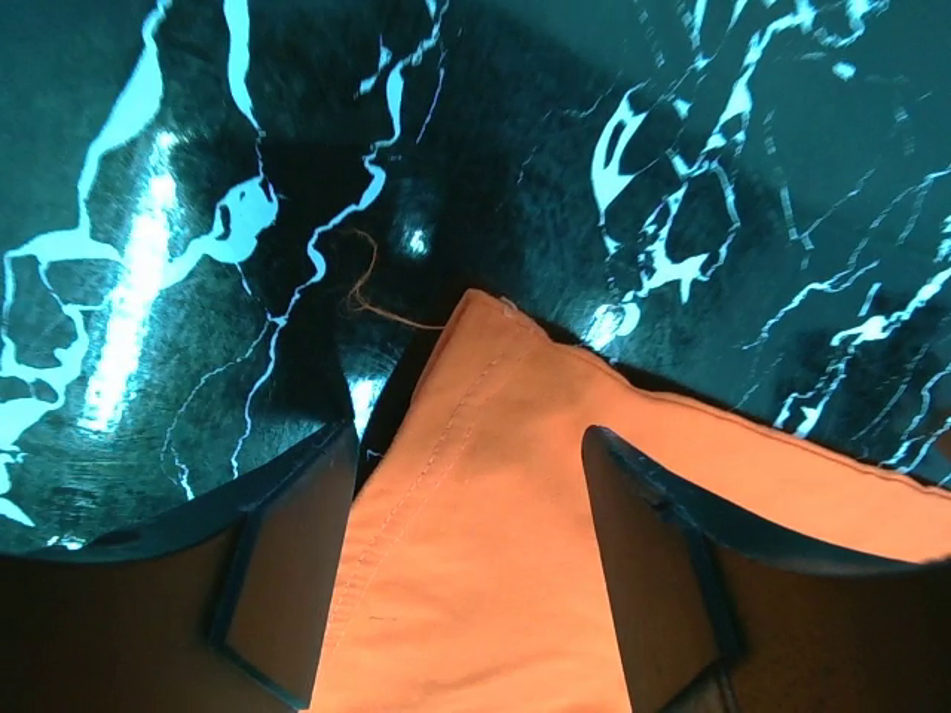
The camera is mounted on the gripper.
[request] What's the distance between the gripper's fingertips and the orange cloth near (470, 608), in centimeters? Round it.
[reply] 8 cm
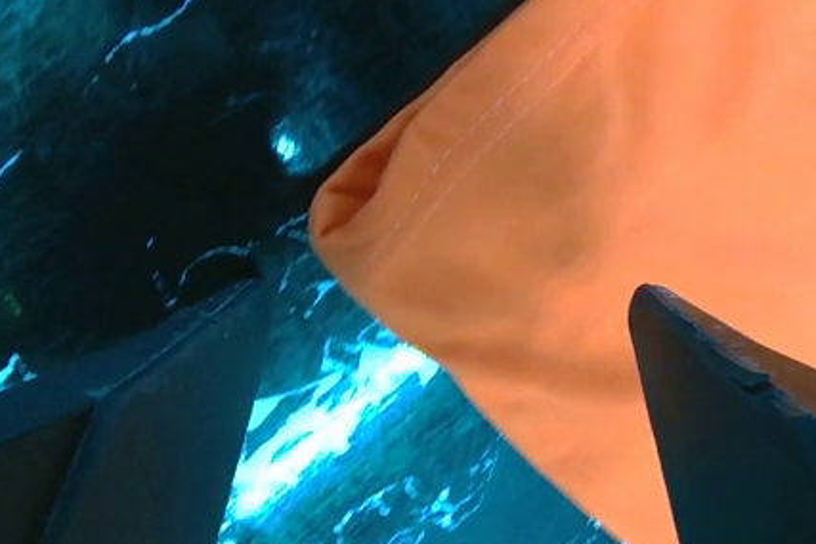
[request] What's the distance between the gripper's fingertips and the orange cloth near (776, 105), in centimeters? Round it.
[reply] 10 cm
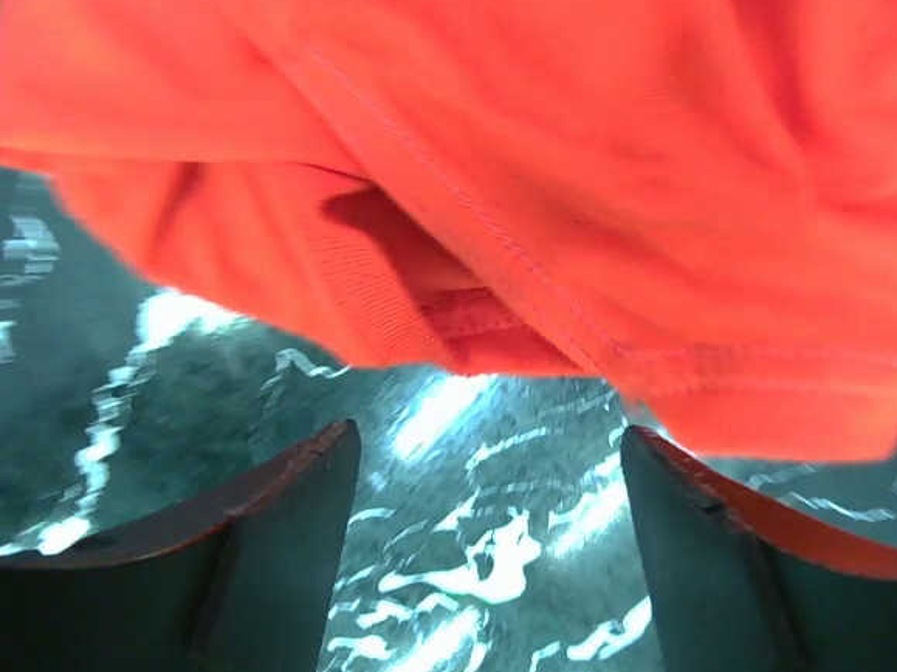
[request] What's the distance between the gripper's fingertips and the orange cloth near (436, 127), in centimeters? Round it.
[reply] 7 cm
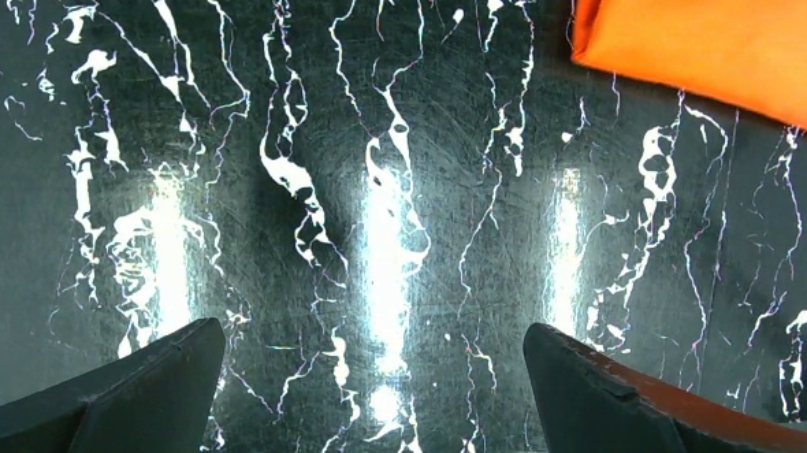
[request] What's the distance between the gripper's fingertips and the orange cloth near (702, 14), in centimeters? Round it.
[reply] 26 cm
